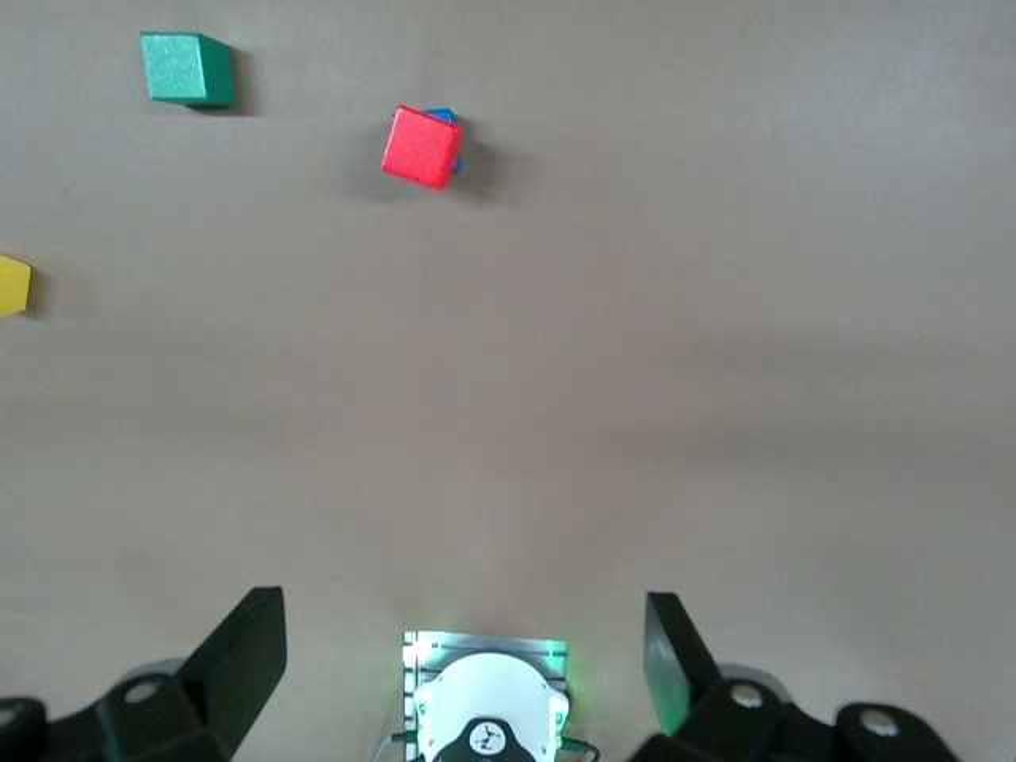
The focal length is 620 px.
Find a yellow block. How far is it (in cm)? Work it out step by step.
Location: (16, 273)
Endpoints: (15, 261), (15, 311)
Apparent size = 311 - 261 = 50 px
Actual size ≈ 4.9 cm
Depth = focal length × actual size / apparent size = 620 × 4.9 / 50 = 60.8 cm
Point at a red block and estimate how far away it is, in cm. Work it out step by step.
Location: (421, 150)
Endpoints: (389, 137), (454, 160)
Apparent size = √((454 - 389)² + (160 - 137)²) = 69 px
Actual size ≈ 5.1 cm
Depth = focal length × actual size / apparent size = 620 × 5.1 / 69 = 45.8 cm
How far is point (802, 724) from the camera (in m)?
0.104
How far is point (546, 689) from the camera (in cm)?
71.9
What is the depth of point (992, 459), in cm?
63.3
